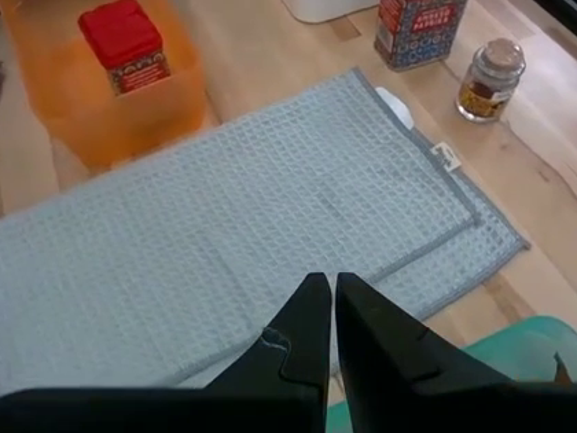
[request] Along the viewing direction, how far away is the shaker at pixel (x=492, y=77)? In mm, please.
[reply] Looks like 343 mm.
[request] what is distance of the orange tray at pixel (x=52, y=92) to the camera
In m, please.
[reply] Maybe 0.412 m.
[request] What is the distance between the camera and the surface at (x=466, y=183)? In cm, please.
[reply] Looks like 34.6 cm.
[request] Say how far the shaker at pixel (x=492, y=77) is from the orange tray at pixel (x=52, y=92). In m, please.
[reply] Roughly 0.380 m.
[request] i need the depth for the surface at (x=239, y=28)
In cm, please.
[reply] Somewhere near 45.1 cm.
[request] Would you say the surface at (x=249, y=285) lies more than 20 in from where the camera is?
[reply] nope
